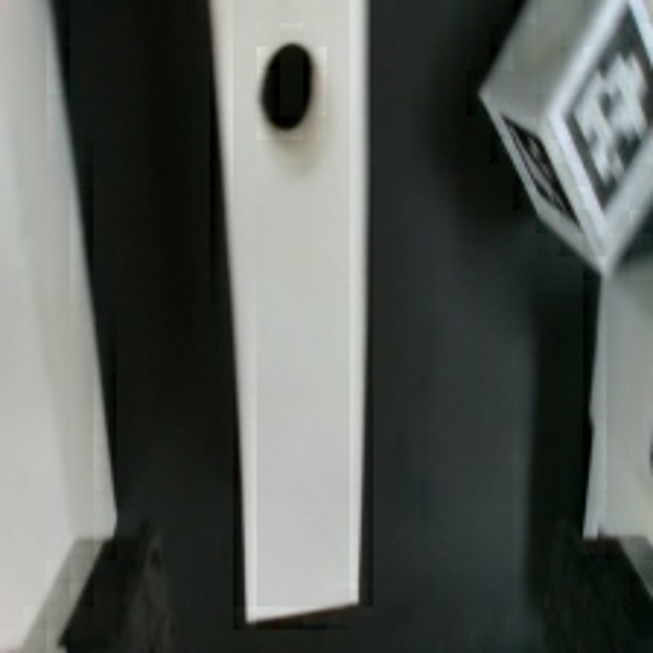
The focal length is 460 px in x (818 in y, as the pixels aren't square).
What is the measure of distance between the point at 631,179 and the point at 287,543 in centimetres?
9.9

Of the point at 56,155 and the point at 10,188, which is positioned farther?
the point at 56,155

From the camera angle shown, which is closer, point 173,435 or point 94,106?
point 94,106

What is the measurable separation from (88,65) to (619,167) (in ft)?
0.43

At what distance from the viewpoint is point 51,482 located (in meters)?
0.11

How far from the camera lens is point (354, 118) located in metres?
0.10

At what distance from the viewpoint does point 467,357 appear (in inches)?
5.98

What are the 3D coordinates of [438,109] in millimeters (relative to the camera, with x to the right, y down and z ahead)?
(31, -34, 133)

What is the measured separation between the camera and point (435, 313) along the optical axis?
14.7 centimetres

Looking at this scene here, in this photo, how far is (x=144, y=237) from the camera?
0.417 feet

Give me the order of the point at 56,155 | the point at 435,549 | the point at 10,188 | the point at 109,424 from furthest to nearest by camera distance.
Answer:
the point at 435,549 > the point at 109,424 > the point at 56,155 > the point at 10,188

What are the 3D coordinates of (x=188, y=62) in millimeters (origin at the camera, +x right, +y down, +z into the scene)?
(-37, -38, 119)

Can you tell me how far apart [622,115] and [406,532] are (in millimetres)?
98

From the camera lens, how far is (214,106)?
123mm

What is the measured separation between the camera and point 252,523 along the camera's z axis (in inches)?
4.51

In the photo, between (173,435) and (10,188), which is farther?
(173,435)

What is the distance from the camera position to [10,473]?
0.10 m

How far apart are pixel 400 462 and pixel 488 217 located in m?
0.05

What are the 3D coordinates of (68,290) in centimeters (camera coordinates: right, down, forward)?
(-6.5, -0.4, 11.5)

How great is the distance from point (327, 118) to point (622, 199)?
7.5 cm

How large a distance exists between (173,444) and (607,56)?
0.428ft

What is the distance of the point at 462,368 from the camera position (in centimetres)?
15.2

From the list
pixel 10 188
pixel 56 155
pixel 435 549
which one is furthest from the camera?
pixel 435 549
